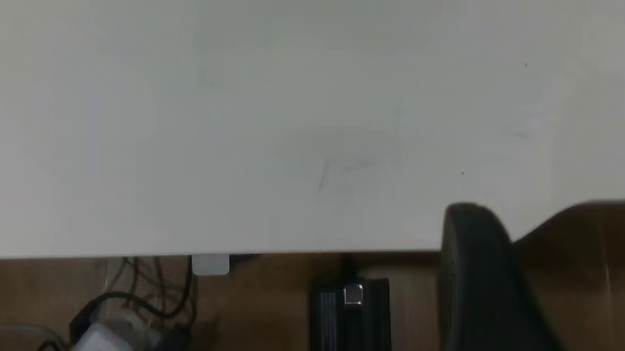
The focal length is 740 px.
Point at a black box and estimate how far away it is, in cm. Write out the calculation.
Position in the image: (350, 323)
Edges: (311, 323), (390, 323)
Size in the image = 390 − 311 = 79 px
True size ≈ 12.3 cm
Depth = focal length × true size / size in the image = 740 × 12.3 / 79 = 115.2 cm
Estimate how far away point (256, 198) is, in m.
0.400
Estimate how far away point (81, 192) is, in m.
0.406
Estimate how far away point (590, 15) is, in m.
0.416
